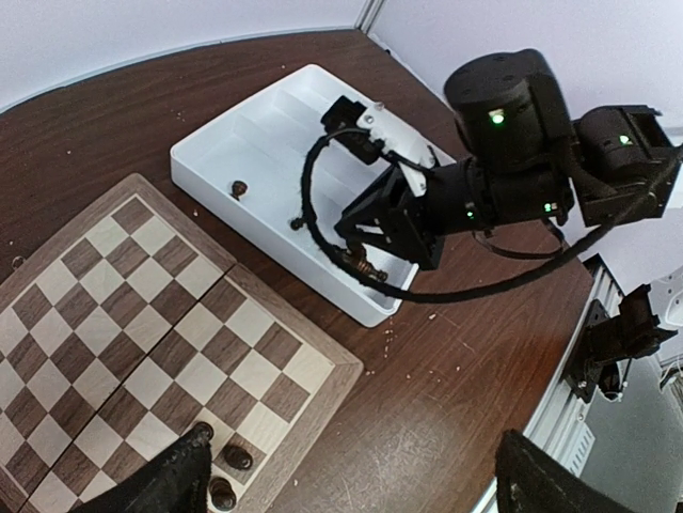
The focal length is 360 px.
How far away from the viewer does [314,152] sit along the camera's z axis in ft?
0.825

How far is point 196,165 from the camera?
1.170 feet

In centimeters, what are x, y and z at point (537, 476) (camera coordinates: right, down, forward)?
(4.4, 4.9, 6.7)

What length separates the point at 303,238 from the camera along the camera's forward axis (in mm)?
366

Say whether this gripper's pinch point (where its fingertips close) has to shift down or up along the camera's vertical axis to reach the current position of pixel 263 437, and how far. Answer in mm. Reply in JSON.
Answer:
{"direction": "down", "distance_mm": 76}

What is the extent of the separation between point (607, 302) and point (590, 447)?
0.955ft

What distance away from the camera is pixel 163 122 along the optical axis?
370 mm

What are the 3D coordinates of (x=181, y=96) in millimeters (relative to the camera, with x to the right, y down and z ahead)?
(-221, -222, 399)

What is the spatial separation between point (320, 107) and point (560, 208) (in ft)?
1.197

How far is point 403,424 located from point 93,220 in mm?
345

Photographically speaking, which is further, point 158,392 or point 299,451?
point 299,451

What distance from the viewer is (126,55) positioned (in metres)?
0.398

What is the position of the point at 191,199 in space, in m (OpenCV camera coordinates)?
(-0.164, -0.069, 0.341)

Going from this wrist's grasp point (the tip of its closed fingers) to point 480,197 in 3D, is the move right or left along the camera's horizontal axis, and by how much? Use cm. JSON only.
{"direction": "right", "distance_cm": 9.2}

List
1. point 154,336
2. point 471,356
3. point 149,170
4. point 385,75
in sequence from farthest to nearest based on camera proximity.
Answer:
point 385,75 → point 471,356 → point 149,170 → point 154,336

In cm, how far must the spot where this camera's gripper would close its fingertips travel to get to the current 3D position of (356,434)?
22.7

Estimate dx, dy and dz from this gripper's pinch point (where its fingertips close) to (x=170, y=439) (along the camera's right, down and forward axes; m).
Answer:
(-0.133, 0.072, 0.126)

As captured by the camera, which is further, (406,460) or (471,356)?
(471,356)

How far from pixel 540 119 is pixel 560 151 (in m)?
0.027

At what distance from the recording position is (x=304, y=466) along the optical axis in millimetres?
269

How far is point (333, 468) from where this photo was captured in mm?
276

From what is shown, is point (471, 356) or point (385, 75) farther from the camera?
point (385, 75)

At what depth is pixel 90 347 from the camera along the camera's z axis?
0.729ft

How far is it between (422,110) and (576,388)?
0.511 m

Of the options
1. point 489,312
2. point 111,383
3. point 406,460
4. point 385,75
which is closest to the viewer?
point 111,383

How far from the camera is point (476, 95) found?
0.594 ft

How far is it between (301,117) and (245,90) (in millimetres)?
96
